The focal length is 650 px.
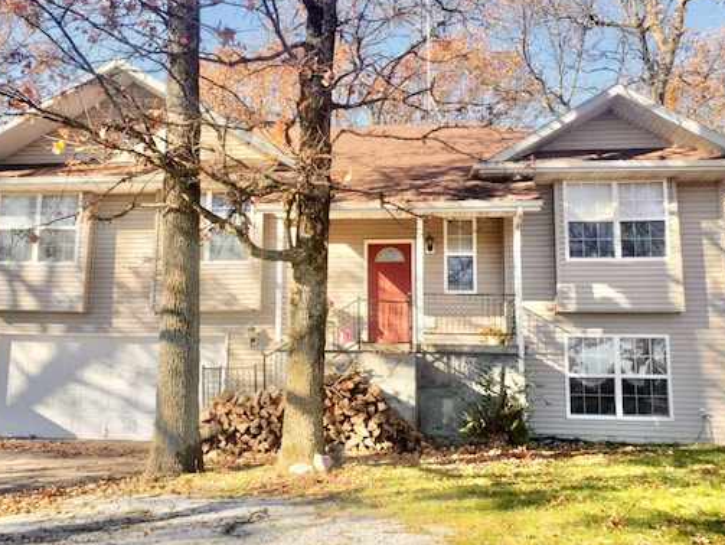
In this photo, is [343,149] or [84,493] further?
[343,149]

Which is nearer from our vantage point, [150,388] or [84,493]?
[84,493]

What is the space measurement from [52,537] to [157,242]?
7.73m

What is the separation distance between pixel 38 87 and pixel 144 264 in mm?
6423

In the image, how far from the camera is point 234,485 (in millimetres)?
7068

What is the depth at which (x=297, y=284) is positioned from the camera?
311 inches

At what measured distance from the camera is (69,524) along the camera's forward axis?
5.64 meters

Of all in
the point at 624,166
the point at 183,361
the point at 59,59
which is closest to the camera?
the point at 59,59

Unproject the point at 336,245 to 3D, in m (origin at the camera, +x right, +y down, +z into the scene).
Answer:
(-0.52, -0.54, 12.90)

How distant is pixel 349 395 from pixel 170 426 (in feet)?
11.1

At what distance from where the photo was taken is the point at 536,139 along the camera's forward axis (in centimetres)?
1188

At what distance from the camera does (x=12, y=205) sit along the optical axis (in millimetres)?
12641

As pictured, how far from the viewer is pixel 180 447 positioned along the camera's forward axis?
761cm

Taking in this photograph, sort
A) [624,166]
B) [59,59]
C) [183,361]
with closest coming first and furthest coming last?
[59,59], [183,361], [624,166]

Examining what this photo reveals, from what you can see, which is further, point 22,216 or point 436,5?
point 22,216

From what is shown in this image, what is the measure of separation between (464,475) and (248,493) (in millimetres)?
2540

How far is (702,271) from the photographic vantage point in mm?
11967

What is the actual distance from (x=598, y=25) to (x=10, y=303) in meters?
19.0

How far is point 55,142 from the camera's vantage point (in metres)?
6.45

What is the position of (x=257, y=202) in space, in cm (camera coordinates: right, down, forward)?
(-193, -128, 1172)

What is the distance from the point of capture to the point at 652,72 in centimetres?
2054

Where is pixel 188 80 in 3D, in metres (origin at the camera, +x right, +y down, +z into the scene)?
(-2.15, -2.37, 7.80)

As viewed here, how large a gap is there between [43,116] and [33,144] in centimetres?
800
